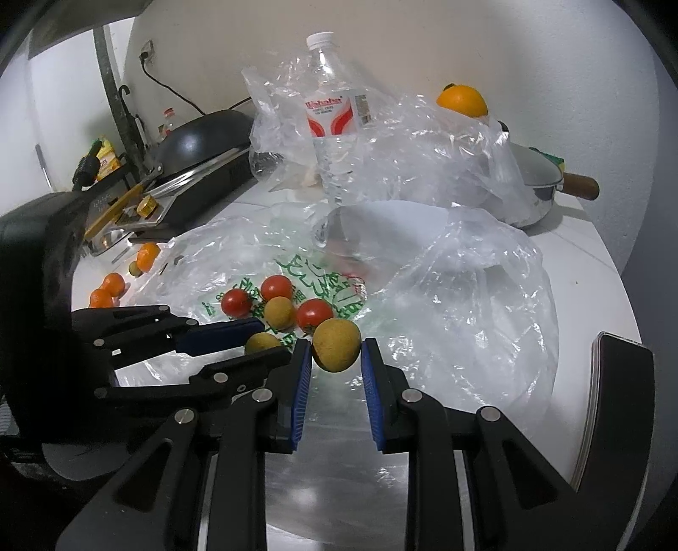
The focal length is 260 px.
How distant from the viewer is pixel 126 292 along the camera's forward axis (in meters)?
0.304

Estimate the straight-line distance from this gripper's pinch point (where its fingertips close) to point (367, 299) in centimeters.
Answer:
7.2

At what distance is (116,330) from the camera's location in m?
0.111

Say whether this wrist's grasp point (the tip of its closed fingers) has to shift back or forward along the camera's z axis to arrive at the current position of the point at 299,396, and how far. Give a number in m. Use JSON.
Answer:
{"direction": "back", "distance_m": 0.045}

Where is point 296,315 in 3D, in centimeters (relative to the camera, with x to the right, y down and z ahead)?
(-3.0, 3.0, 19.5)

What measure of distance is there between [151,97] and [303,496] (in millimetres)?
1269

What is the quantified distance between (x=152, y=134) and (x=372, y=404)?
1.299 m

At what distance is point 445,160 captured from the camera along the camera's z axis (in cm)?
14.6

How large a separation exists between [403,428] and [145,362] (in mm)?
250

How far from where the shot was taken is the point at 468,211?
0.148 m

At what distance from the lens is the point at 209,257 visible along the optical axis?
9.95 inches

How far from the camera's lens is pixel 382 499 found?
3.83 inches

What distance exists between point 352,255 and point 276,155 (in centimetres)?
29.8

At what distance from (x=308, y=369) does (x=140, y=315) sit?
0.115 meters

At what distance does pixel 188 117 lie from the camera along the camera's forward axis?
695mm

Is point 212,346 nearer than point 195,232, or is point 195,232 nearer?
point 212,346

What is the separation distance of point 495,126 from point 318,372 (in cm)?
20.4

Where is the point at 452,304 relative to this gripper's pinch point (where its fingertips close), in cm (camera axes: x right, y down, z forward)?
(7.0, -2.0, 1.7)

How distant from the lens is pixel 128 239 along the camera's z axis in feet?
1.700

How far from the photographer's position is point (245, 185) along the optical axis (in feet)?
1.749

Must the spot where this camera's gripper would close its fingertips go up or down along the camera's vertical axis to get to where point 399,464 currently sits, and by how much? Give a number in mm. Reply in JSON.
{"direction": "down", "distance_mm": 62}

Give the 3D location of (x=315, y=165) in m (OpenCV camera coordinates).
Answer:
(-0.030, -0.173, 0.380)

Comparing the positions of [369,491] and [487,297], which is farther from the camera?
[487,297]

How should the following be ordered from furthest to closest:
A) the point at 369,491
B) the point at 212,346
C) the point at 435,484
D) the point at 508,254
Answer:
the point at 212,346 > the point at 508,254 > the point at 369,491 > the point at 435,484

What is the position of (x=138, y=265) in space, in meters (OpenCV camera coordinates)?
(-0.288, -0.017, 0.303)

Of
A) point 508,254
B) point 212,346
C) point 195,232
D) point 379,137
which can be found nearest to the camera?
point 508,254

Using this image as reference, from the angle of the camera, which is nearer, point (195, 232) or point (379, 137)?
point (379, 137)
